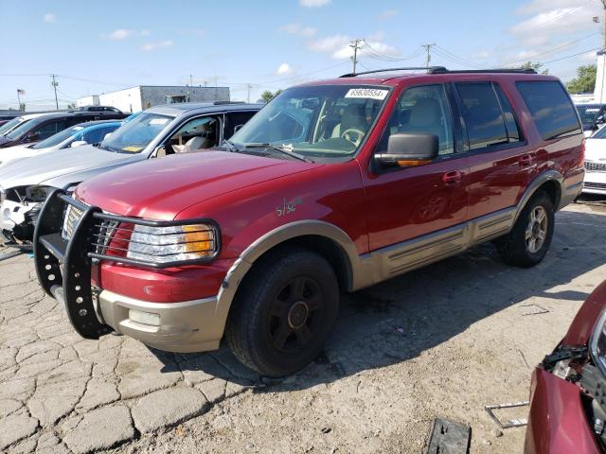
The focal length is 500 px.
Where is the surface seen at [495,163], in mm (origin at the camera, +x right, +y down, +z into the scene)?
(1703, -565, 4383)

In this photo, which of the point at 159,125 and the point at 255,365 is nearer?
the point at 255,365

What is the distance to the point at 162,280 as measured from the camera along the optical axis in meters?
2.64

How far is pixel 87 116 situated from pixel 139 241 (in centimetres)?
1054

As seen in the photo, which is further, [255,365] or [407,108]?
[407,108]

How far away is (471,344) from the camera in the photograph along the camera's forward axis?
3674mm

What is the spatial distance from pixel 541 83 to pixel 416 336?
3.23m

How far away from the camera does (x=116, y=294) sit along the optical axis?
2.77 m

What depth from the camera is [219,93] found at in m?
44.0

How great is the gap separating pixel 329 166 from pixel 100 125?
769 cm

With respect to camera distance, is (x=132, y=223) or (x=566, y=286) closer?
(x=132, y=223)

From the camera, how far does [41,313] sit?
4.27 m

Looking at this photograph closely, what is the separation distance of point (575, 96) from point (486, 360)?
30334 mm

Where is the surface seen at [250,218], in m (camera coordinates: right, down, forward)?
(-0.30, -0.05, 2.84)

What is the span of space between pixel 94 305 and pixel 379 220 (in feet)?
6.35

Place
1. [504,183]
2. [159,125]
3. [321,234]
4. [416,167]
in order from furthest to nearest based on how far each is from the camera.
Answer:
[159,125], [504,183], [416,167], [321,234]

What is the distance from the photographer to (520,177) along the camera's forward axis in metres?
4.70

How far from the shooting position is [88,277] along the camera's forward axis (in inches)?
112

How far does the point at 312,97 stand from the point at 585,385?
124 inches

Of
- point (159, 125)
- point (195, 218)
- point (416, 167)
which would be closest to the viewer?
point (195, 218)

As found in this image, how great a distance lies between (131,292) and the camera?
106 inches

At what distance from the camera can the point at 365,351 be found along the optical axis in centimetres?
359

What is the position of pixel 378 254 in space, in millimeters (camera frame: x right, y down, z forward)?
(541, 201, 3566)
